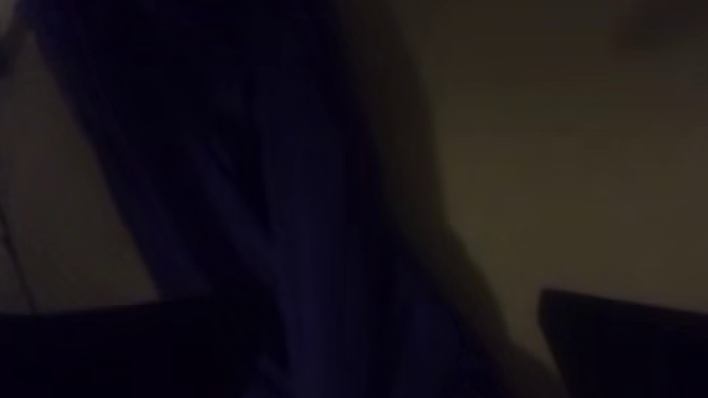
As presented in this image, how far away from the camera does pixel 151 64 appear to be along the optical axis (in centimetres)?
24.7

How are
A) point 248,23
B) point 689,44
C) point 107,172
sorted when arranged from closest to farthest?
1. point 689,44
2. point 248,23
3. point 107,172

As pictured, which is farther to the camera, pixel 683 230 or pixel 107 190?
pixel 107 190

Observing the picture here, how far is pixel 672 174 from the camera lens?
16.6cm

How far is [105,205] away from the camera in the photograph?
305 mm

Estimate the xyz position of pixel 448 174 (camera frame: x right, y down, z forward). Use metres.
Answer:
(0.047, -0.012, 0.208)

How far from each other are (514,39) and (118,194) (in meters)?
0.275

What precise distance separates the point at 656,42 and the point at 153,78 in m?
0.292

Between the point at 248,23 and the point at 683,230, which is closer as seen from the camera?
the point at 683,230

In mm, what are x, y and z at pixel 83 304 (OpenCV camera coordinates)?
(-254, 96, 332)

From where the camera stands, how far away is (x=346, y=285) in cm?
20.1

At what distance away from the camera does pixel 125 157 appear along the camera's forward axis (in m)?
0.264

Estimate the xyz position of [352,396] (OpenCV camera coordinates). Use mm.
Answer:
(-3, 101, 203)

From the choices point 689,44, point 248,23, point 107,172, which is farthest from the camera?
point 107,172

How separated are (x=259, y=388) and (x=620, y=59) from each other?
27.0 cm

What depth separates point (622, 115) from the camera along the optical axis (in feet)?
0.571

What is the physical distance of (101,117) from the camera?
27.3 centimetres

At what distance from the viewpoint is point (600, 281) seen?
184 mm

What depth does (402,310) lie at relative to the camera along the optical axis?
0.202 m

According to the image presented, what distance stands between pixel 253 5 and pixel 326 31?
48 mm

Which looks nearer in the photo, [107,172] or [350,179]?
[350,179]

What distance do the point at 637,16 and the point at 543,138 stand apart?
0.277ft

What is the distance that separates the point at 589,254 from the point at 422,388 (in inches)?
4.21
